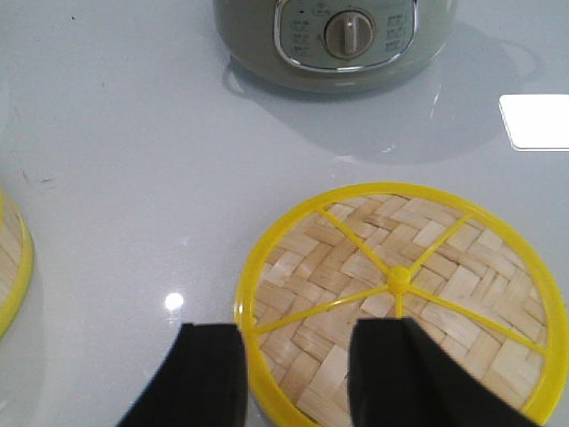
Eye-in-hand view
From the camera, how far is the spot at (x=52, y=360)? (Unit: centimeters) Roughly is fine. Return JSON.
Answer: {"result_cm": 36}
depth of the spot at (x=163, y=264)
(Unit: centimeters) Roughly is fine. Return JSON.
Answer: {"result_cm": 41}
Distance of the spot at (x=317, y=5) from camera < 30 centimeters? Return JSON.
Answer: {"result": false}
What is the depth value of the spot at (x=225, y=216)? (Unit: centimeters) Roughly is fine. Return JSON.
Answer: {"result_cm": 44}
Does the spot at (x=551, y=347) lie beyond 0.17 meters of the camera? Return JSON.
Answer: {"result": true}
